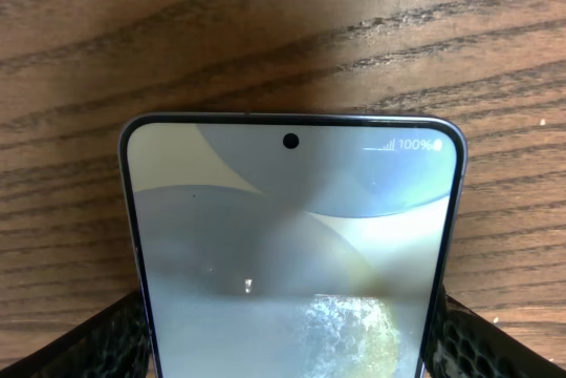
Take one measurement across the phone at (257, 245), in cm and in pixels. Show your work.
Actual span ≈ 7.8 cm
Endpoints: (134, 245), (448, 245)
Span in the image = 448 - 134 = 314 px
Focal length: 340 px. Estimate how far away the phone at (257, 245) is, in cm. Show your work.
Distance = focal length · actual span / span in the image = 340 · 7.8 / 314 = 8.4 cm
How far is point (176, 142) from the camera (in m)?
0.077
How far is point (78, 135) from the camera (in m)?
0.082
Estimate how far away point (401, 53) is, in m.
0.076
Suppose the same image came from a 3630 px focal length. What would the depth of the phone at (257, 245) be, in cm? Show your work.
Distance = focal length · actual span / span in the image = 3630 · 7.8 / 314 = 90.2 cm
